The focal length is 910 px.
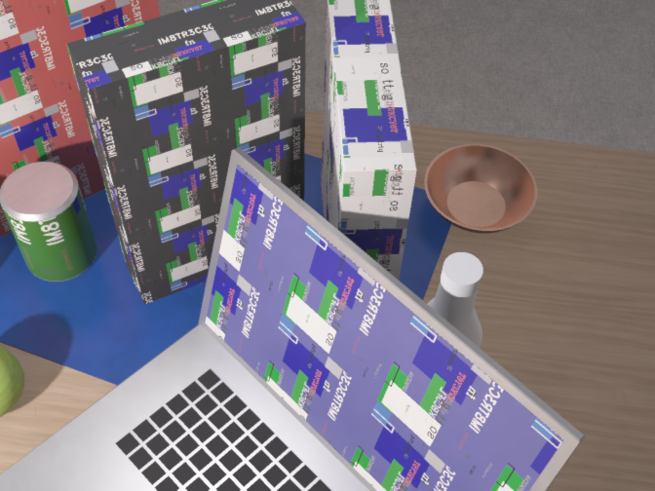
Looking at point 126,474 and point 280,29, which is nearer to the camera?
point 280,29

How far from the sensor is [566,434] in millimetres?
614

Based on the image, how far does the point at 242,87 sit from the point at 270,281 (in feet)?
0.55

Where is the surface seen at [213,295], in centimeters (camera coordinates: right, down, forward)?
(-10.8, 4.8, 85.8)

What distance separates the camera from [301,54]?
2.472ft

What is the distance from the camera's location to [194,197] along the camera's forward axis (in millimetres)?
830

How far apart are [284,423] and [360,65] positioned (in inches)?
13.06

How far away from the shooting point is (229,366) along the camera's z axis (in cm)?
87.0

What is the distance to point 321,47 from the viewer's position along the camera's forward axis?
2.23 m

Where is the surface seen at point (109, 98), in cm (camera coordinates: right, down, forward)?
(-16.7, -11.2, 69.5)

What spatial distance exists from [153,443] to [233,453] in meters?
0.07

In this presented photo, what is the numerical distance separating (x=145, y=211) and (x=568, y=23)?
1767 mm

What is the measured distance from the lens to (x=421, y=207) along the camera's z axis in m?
1.01

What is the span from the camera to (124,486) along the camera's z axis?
0.80m

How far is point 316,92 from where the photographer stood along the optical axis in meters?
2.14

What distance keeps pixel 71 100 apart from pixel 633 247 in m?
0.61

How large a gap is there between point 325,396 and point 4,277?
37.6 cm

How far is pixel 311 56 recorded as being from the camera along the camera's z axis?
2209 millimetres

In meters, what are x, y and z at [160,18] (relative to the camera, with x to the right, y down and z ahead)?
(-0.134, -0.181, 0.725)
